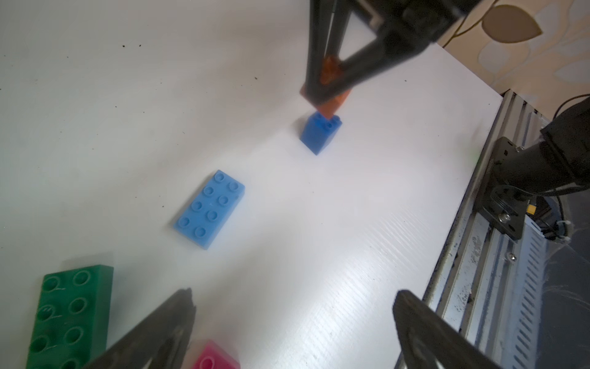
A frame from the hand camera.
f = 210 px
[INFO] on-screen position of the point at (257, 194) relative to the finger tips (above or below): above
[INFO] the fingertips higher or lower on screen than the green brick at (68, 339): higher
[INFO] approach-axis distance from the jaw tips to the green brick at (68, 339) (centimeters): 1.3
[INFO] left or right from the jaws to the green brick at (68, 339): left
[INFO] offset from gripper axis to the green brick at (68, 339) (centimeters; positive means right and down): (-14.4, 5.4)
